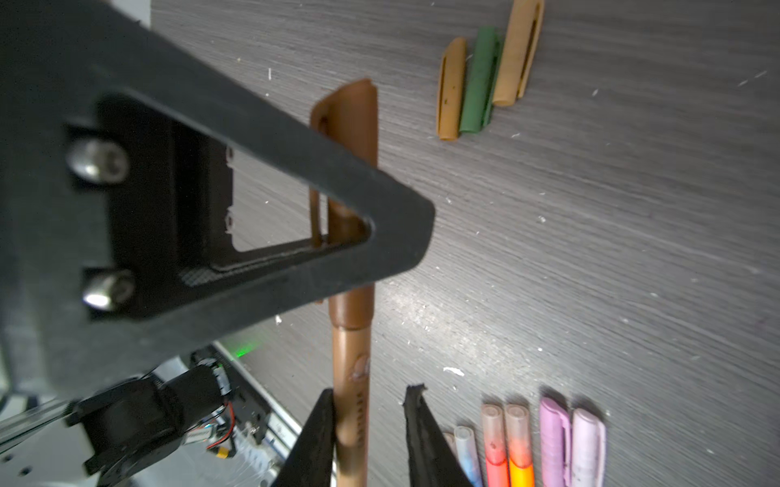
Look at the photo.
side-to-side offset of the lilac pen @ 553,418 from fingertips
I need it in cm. 11.9 centimetres to the right
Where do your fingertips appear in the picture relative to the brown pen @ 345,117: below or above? below
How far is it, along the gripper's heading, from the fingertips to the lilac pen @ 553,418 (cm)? around 4.9 centimetres
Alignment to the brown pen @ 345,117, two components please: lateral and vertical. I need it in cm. 0.6 centimetres to the left, 8.4 centimetres up
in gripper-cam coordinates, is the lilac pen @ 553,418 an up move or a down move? down
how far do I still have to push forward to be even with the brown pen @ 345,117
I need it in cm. around 0.8 centimetres
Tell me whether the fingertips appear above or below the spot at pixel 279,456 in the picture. above
